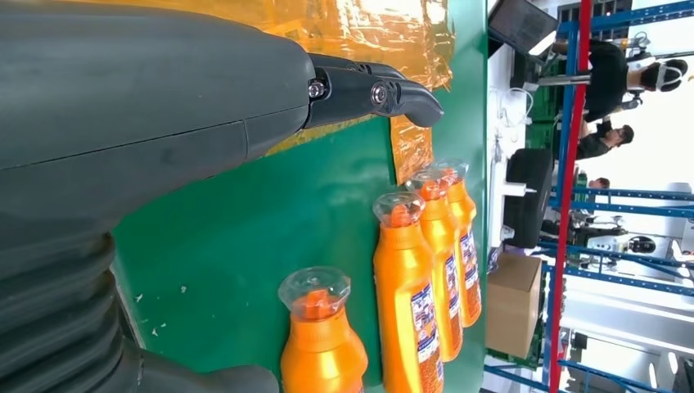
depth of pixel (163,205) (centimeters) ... 23
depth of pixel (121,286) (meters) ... 0.22
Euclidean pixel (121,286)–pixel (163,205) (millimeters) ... 55
